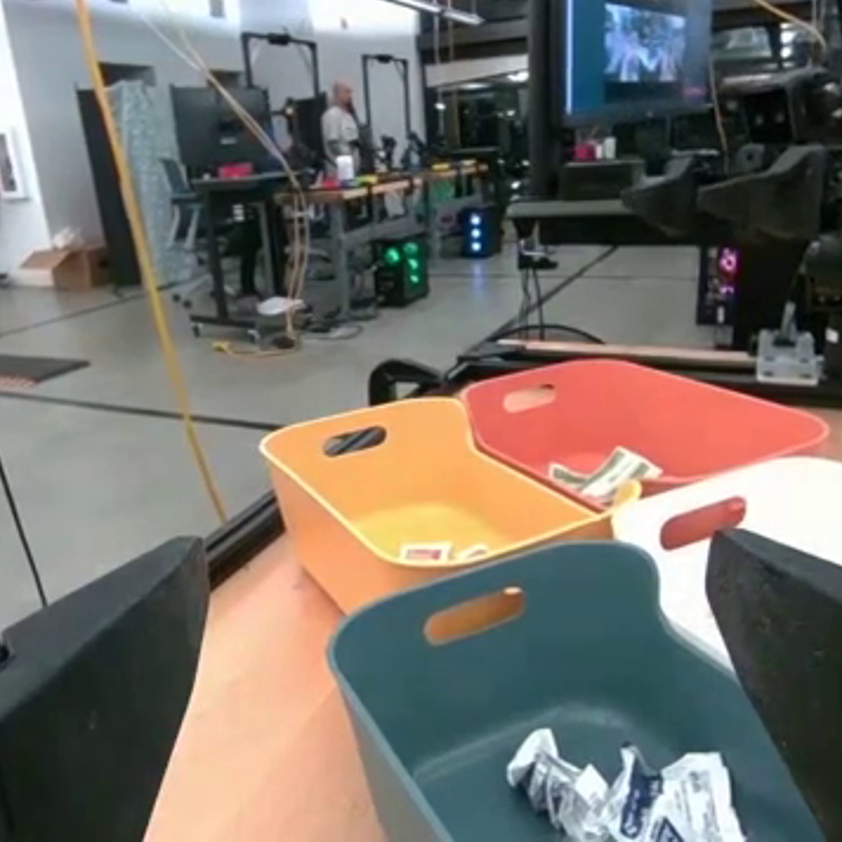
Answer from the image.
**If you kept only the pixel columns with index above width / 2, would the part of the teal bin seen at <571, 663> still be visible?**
yes

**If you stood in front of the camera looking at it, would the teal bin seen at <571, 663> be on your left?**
yes

